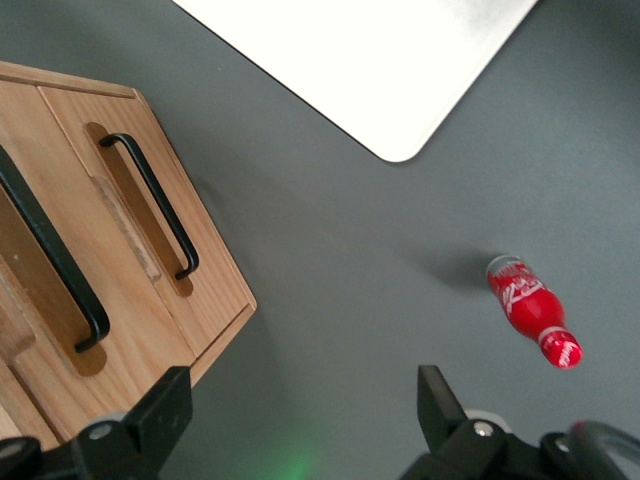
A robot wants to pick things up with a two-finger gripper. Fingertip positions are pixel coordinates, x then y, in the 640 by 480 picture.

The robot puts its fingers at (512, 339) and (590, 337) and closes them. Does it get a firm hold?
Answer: Yes

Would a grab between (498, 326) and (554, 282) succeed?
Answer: No

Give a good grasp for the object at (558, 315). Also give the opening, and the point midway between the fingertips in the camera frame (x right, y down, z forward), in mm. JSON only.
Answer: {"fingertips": [[522, 339], [579, 327]], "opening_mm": 49, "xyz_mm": [205, 85, 346]}

